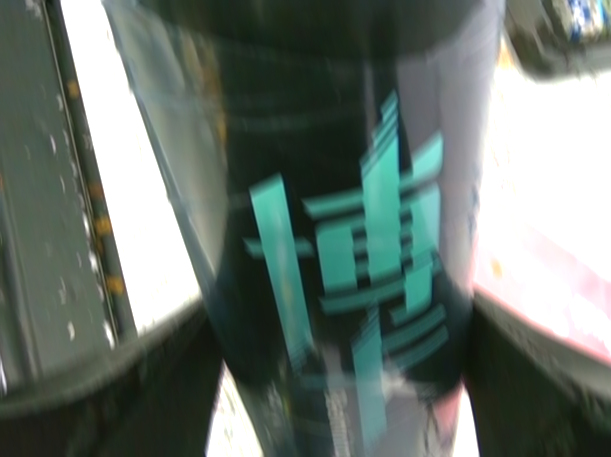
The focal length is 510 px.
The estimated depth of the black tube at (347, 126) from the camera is 2.9 inches.
